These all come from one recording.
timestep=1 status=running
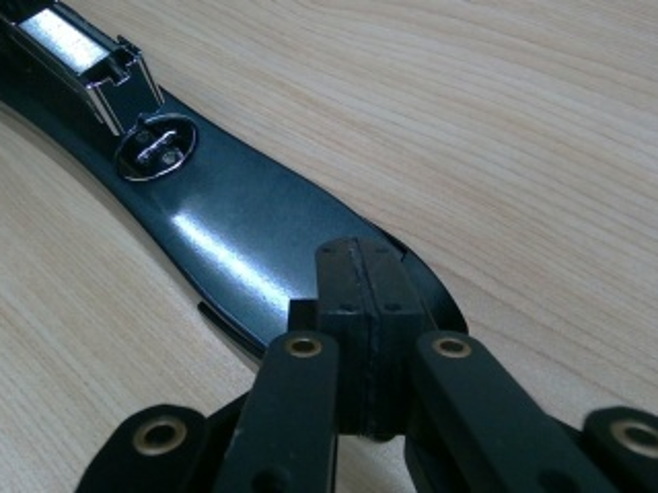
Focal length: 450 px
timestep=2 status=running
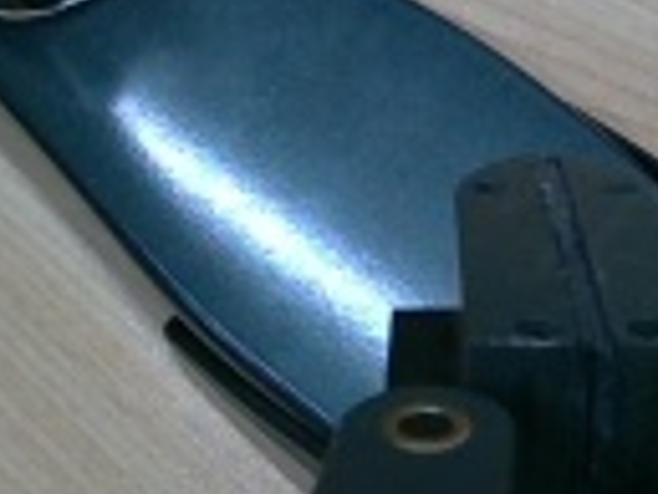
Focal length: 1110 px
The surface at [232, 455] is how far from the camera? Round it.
~13 cm
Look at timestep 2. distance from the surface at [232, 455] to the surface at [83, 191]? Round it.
~3 cm
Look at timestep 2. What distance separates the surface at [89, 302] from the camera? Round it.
~14 cm
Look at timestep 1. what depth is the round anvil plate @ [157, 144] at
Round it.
~14 cm
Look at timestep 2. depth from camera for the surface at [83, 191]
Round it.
~13 cm
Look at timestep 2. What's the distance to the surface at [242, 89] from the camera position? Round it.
~13 cm
